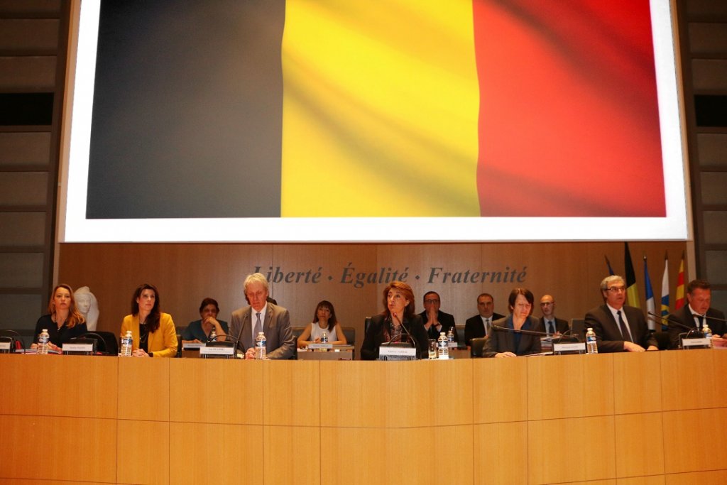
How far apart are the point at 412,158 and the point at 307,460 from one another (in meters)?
3.54

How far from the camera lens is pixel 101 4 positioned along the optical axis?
6363mm

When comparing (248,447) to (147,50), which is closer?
(248,447)

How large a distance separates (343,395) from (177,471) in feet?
3.09

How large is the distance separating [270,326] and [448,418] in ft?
4.49

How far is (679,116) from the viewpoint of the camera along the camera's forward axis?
256 inches

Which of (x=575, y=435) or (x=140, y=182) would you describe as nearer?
(x=575, y=435)

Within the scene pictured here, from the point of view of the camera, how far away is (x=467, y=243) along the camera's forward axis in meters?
7.15

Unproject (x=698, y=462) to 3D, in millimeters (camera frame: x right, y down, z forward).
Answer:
(1816, 1192, 3570)

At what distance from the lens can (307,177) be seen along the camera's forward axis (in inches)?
242

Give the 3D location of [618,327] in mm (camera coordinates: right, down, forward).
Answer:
(1647, 550, 4254)

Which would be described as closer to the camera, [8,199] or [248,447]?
[248,447]

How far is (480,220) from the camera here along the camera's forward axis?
6051 mm

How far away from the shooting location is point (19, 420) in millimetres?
3547

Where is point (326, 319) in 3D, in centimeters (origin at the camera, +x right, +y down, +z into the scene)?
(-33, 68, 584)

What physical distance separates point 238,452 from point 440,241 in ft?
10.6

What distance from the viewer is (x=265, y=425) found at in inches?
128

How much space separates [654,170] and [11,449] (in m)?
5.62

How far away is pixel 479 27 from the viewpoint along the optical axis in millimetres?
6250

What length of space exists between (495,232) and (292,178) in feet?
6.36

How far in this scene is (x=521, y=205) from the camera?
608 cm
